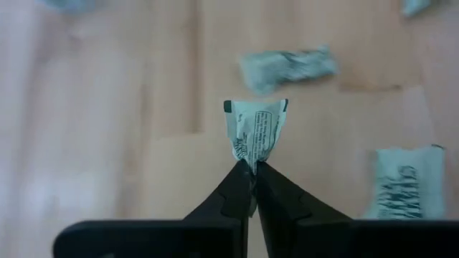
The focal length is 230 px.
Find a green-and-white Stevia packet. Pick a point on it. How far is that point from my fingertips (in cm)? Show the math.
Where the fingertips would meet: pixel (253, 171), depth ≈ 11.0 cm
Green-and-white Stevia packet: pixel (255, 118), depth ≈ 10.7 cm
Forward = object depth - fingertip depth = 10.7 - 11.0 = -0.3 cm
Right of the fingertips ≈ 0.1 cm
Down from the fingertips ≈ -2.5 cm
Total distance = sqrt(forward^2 + right^2 + down^2) = sqrt((-0.3)^2 + 0.1^2 + (-2.5)^2) = 2.5 cm
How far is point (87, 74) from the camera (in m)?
0.20
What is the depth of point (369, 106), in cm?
13.0
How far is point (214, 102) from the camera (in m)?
0.16
